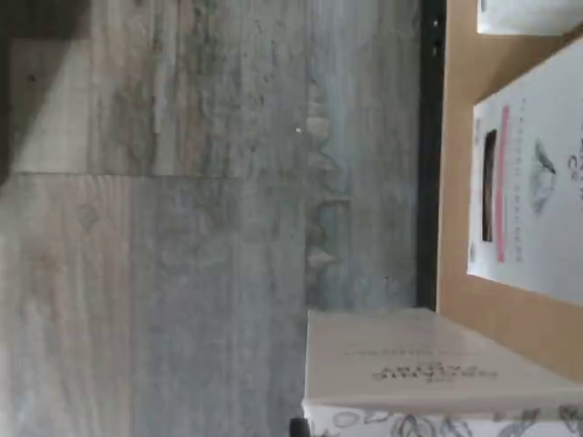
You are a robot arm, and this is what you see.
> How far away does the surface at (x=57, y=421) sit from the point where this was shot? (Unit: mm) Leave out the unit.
450
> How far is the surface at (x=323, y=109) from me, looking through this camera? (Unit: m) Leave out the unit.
0.458
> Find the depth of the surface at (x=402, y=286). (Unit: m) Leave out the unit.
0.466
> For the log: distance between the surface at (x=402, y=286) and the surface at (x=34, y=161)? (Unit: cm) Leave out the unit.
31.8
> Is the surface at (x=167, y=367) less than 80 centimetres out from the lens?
yes
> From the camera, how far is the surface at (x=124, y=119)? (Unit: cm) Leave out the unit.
44.8
